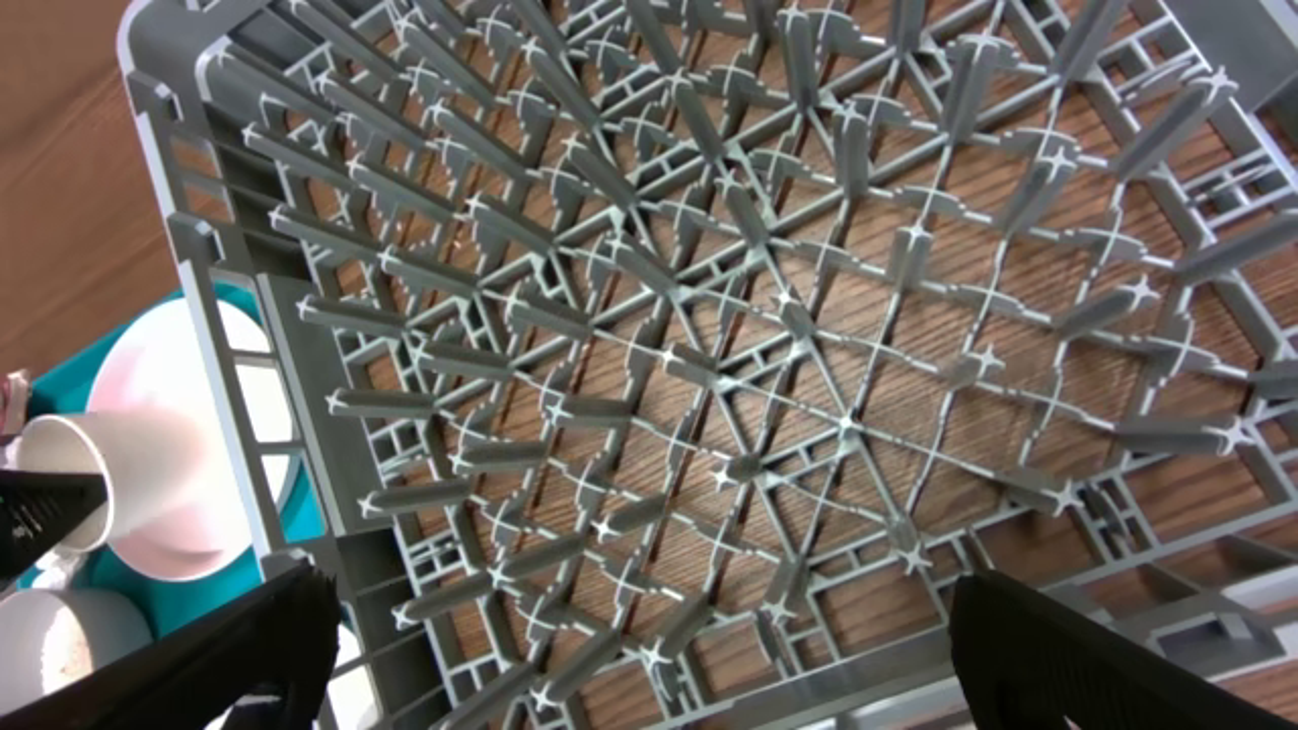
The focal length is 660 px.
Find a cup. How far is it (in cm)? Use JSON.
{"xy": [132, 447], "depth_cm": 36.6}
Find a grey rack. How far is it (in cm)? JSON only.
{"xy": [548, 260], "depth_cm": 37.3}
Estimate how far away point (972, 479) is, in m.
0.297
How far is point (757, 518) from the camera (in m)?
0.324
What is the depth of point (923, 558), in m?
0.298
